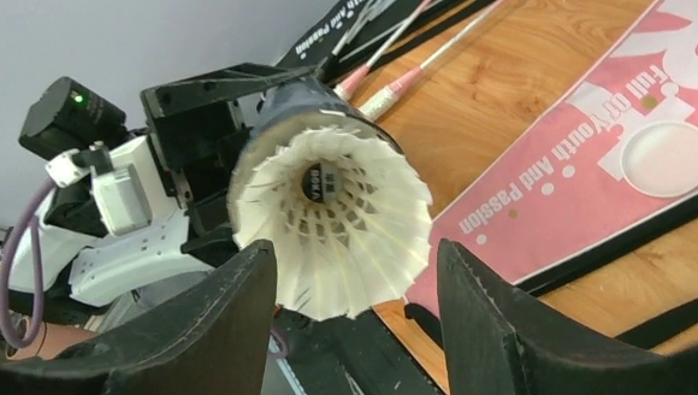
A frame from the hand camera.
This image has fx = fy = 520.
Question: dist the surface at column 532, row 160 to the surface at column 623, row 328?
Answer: 16.8 centimeters

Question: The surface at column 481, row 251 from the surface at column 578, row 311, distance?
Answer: 10.1 centimeters

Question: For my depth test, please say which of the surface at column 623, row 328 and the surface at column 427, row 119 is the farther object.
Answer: the surface at column 427, row 119

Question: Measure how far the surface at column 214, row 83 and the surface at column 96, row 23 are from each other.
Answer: 43.8 centimeters

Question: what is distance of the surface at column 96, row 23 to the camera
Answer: 70.7 centimeters

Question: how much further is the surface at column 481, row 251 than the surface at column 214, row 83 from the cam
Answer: 11.1 centimeters

